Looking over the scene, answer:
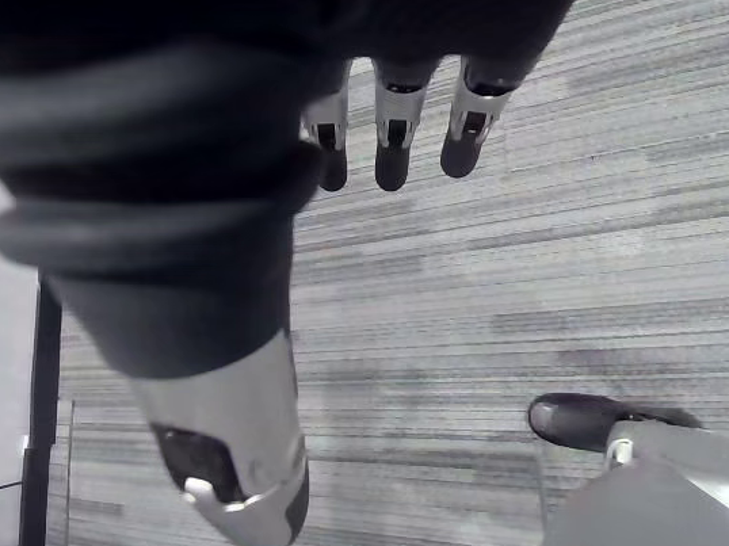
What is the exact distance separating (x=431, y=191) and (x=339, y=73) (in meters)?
0.64

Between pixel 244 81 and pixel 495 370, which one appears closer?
pixel 244 81

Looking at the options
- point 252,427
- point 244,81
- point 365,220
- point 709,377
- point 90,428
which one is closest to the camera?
point 244,81

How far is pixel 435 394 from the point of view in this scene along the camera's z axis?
62.4cm

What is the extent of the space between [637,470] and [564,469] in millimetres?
355

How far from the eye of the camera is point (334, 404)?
0.68 m

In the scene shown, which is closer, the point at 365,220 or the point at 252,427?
the point at 252,427

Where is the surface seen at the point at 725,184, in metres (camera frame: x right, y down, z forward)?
(0.462, -0.113, 0.538)

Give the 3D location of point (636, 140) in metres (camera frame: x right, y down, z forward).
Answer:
(0.376, -0.184, 0.582)

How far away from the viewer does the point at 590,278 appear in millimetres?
573

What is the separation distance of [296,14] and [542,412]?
605 mm

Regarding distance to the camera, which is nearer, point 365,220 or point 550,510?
point 550,510

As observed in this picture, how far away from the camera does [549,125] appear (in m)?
0.63

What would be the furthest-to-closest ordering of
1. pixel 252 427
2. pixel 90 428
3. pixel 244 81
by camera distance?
pixel 90 428 → pixel 252 427 → pixel 244 81

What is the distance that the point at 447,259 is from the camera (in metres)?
0.65

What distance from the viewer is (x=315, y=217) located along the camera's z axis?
768 millimetres

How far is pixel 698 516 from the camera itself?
0.18 meters

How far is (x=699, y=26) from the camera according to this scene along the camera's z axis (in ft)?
1.89

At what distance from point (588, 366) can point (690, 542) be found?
428 millimetres

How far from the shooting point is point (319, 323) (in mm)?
719

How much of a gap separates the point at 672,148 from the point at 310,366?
62.3cm

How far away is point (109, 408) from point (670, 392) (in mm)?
1034

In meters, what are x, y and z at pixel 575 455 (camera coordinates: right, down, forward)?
(0.276, 0.240, 0.545)
